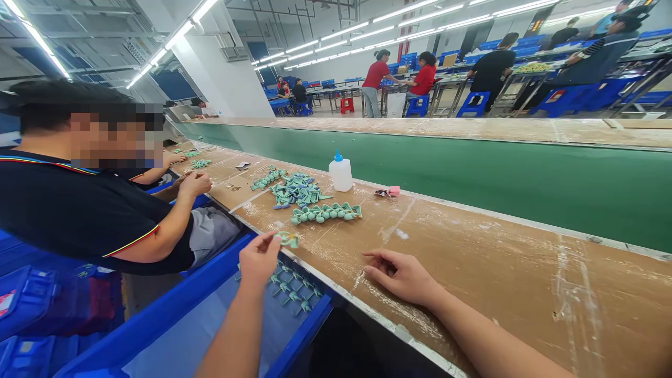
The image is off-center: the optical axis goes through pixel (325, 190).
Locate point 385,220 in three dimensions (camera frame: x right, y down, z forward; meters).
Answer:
(0.174, 0.115, 0.478)

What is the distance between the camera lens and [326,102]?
17.667ft

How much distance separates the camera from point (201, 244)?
67.7cm

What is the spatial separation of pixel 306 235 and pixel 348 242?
0.417ft

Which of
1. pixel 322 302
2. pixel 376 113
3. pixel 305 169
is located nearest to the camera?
pixel 322 302

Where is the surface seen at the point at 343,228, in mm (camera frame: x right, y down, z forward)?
(52, 148, 481)

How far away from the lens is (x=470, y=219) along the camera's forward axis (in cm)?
43.4

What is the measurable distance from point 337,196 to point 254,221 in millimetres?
316

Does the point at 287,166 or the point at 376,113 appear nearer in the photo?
the point at 287,166

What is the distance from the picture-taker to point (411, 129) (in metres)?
1.057

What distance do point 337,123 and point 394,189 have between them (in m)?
1.151

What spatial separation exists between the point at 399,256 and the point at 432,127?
3.607ft

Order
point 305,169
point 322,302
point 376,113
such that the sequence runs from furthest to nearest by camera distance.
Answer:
point 376,113
point 305,169
point 322,302

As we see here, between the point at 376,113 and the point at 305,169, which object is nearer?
the point at 305,169

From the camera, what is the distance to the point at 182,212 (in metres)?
0.562

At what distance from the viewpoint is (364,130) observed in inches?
44.83

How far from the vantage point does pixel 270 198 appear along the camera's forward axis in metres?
0.673

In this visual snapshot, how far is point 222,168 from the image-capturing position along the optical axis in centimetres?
102.8

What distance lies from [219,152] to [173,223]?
1.078 meters

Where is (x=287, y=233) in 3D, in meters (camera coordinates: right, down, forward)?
(-0.094, 0.141, 0.407)

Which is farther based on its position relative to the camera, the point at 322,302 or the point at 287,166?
the point at 287,166

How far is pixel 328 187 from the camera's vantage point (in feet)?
2.160

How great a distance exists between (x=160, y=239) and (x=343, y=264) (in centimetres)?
53.7
